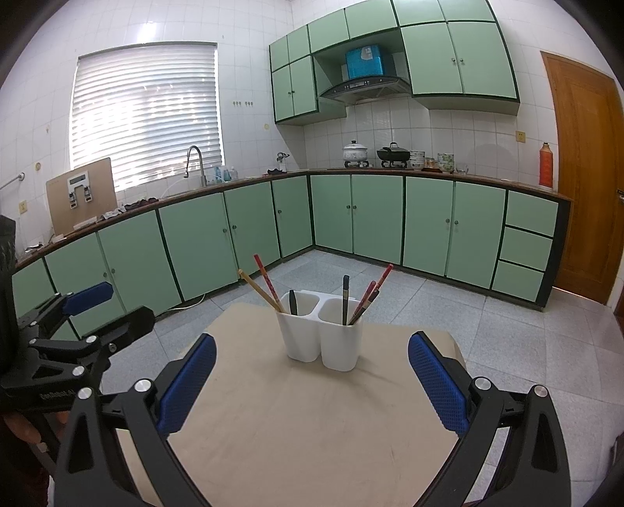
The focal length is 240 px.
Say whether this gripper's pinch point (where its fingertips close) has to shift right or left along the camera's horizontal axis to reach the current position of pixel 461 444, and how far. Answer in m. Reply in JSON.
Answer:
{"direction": "right", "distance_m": 0.040}

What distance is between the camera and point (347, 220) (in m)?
2.035

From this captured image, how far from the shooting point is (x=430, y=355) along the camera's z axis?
0.087 metres

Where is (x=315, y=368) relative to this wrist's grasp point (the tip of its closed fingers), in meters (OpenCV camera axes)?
(0.005, 0.160, 0.299)

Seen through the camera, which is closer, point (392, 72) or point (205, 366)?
point (205, 366)

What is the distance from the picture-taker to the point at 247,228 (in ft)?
5.846

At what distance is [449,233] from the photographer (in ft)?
4.729

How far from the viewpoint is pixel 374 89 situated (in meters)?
1.546

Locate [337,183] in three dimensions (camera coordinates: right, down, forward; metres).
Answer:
(0.217, -0.697, 1.959)

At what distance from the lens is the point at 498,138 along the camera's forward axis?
4.201 feet

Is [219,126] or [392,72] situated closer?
[392,72]

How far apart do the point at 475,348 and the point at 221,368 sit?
3.946 feet

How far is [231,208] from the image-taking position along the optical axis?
163.0 centimetres

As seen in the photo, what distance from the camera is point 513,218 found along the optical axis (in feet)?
3.499

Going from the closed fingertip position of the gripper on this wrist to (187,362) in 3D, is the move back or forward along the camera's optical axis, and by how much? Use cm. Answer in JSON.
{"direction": "back", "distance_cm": 4.4}

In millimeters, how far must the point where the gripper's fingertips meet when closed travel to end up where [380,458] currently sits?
279

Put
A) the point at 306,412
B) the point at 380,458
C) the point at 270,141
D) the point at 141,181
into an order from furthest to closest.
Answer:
the point at 270,141 > the point at 141,181 > the point at 306,412 > the point at 380,458

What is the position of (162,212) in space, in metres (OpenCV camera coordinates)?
(-0.957, -0.339, 1.296)

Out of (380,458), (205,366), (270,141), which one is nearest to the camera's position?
(205,366)

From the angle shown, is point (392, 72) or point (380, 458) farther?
point (392, 72)

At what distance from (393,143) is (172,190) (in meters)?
1.907

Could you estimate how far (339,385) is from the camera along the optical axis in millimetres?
385

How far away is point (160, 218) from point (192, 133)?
1005 mm

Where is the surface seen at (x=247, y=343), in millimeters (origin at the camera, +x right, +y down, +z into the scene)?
(-144, 175, 505)

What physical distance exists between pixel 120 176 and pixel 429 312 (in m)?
2.480

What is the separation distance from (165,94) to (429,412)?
2542mm

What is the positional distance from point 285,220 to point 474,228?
5.003ft
